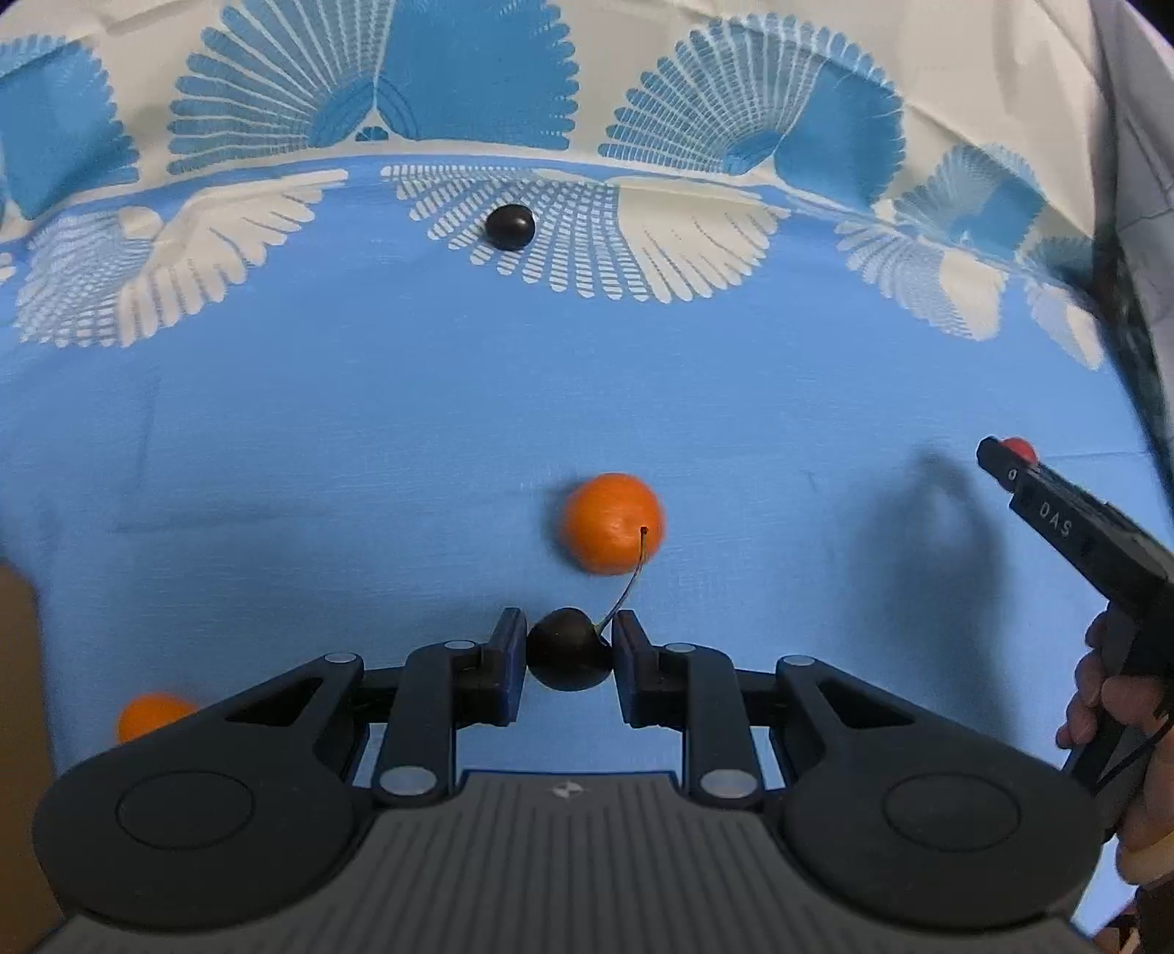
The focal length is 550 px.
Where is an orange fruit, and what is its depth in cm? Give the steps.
Location: (605, 514)
Endpoints: (570, 552), (655, 496)
Apparent size = √((655 - 570)² + (552 - 496)²) = 102 px
True size ≈ 3.8 cm
Depth = focal length × true size / apparent size = 550 × 3.8 / 102 = 20.5 cm
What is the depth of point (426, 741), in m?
0.07
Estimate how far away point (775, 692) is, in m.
0.09
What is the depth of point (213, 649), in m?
0.17
